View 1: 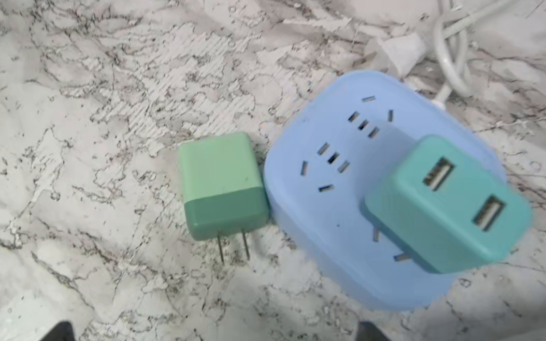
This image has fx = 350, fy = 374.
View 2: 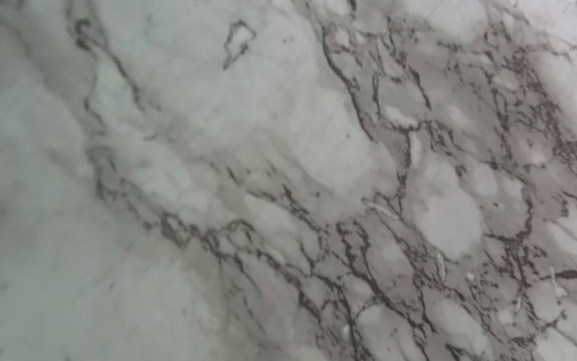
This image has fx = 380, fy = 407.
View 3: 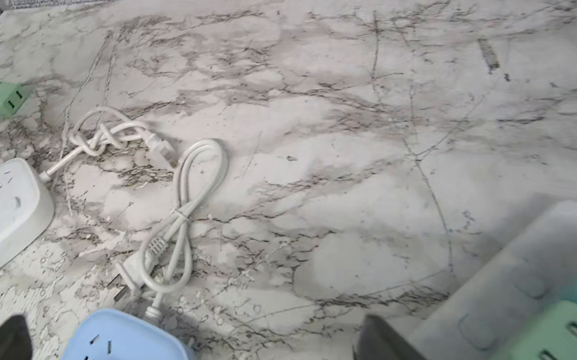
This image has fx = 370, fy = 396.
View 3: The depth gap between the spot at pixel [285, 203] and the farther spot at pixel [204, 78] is 0.103 m.
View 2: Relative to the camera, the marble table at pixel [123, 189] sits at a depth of 0.112 m.
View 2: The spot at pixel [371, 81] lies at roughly 0.120 m from the camera.
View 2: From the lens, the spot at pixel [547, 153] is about 0.111 m away.
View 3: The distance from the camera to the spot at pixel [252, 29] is 0.475 m.
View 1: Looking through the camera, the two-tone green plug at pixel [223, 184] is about 0.178 m away.
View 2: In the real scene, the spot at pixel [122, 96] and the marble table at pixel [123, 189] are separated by 0.024 m, point to point.
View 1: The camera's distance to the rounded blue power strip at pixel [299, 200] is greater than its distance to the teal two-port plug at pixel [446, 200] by 0.044 m.
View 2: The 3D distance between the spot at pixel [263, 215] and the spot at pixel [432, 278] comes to 0.051 m.
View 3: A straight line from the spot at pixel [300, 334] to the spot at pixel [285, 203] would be 0.099 m long.
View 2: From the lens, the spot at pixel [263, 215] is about 0.109 m away.
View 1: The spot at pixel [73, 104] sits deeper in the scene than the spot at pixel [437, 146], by 0.082 m.
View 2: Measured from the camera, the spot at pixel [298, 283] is 0.103 m away.
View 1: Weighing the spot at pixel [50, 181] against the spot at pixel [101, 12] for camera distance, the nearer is the spot at pixel [50, 181].
